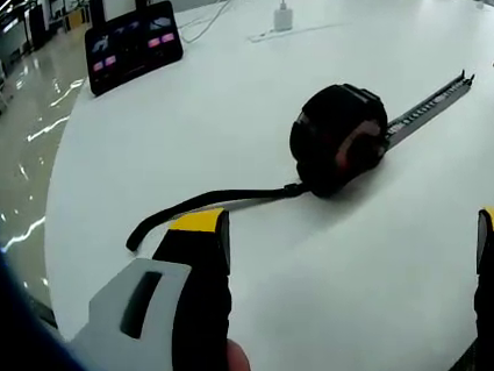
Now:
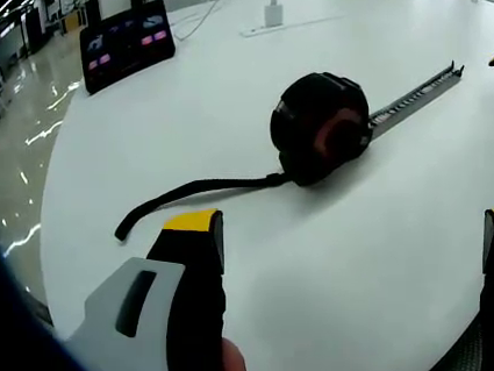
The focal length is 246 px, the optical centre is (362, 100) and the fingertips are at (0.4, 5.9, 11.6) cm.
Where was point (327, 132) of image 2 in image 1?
[349, 145]
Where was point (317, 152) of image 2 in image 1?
[338, 165]
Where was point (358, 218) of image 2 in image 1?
[375, 228]
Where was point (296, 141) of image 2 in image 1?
[318, 153]
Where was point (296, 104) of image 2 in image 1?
[319, 116]
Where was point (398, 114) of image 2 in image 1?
[411, 124]
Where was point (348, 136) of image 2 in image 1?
[368, 149]
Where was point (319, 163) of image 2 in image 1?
[338, 175]
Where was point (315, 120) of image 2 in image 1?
[338, 133]
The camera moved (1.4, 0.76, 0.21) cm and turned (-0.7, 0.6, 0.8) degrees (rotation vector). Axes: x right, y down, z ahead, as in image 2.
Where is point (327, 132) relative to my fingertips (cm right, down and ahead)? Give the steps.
Match in image 1: (349, 145)
Lens distortion: small
Without the rotation = (349, 145) rotated by (0.7, -0.6, -0.8) degrees = (347, 142)
Parallax in x = 347 - 327 = 20 px
Pixels from centre = 347 - 362 = -15 px
Depth = (focal length * move right - pixels from centre * move ahead) / parallax = (246 * 1.4 - (-15) * 0.21) / 20 = (344.4 - (-3.15)) / 20 = 347.55 / 20 = 17.4 cm
Right of the camera = (x - centre x) * depth / focal length = (327 - 362) * 17.4 / 246 = -2.5 cm
Down from the camera = (y - centre y) * depth / focal length = (132 - 100) * 17.4 / 246 = 2.3 cm
From the fingertips = (right, down, depth) - fingertips = (-2.5, 2.3, 17.4) - (0.4, 5.9, 11.6) = (-2.9, -3.6, 5.8) cm
Between the fingers? no
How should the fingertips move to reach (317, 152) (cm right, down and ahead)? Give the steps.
Match in image 1: (338, 165)
Lens distortion: small
Without the rotation = (338, 165) rotated by (0.7, -0.6, -0.8) degrees = (336, 162)
Parallax in x = 336 - 317 = 19 px
Pixels from centre = 336 - 362 = -26 px
Depth = (focal length * move right - pixels from centre * move ahead) / parallax = (246 * 1.4 - (-26) * 0.21) / 19 = (344.4 - (-5.46)) / 19 = 349.86 / 19 = 18.4 cm
Right of the camera = (x - centre x) * depth / focal length = (317 - 362) * 18.4 / 246 = -3.4 cm
Down from the camera = (y - centre y) * depth / focal length = (152 - 100) * 18.4 / 246 = 3.9 cm
From the fingertips = (right, down, depth) - fingertips = (-3.4, 3.9, 18.4) - (0.4, 5.9, 11.6) = (-3.8, -2.0, 6.8) cm
Between the fingers? no
